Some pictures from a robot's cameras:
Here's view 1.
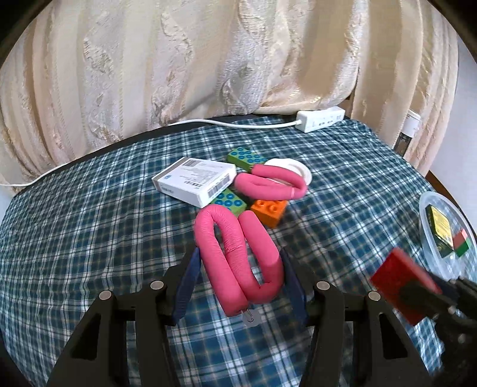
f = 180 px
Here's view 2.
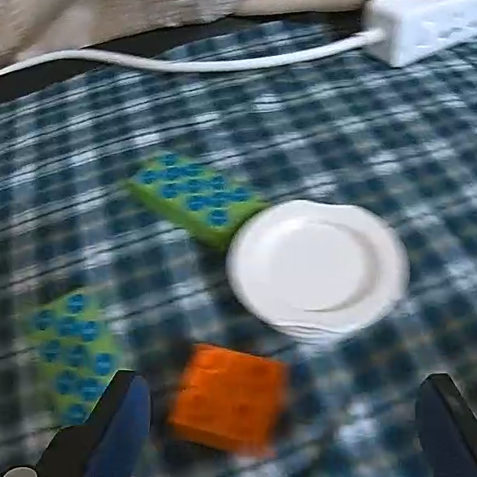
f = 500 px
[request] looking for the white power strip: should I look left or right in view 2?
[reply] right
